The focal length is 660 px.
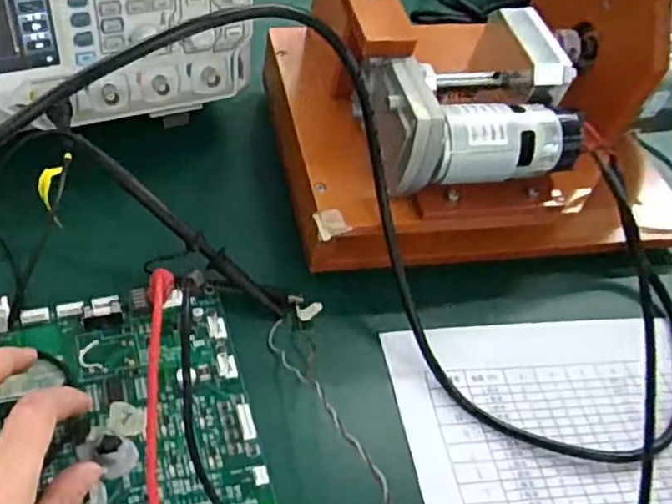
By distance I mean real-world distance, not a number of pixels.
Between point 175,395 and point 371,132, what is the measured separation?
17.9 cm

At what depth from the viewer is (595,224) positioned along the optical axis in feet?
1.500

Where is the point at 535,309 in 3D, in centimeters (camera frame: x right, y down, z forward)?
(13.1, 3.9, 49.4)

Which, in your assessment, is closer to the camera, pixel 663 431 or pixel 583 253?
pixel 663 431

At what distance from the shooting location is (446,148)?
0.376 metres

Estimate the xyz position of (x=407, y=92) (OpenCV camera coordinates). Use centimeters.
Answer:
(3.5, -8.8, 37.2)

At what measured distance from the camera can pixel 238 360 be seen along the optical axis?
0.384 m

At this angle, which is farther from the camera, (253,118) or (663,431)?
(253,118)

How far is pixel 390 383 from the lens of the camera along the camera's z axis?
1.299 ft

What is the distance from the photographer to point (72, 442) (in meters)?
0.327

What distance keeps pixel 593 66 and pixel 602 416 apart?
0.750ft

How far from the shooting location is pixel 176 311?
0.382 m

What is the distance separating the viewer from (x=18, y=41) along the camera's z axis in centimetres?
36.6

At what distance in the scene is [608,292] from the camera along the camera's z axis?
1.510ft

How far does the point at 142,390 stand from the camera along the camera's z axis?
13.92 inches

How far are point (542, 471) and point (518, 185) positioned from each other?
16.0cm

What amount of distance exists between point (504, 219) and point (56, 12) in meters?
0.299

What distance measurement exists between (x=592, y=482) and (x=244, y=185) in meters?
0.276

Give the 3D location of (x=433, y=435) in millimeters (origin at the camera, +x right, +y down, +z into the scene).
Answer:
(48, 99, 384)

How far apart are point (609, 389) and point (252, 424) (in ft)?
0.685
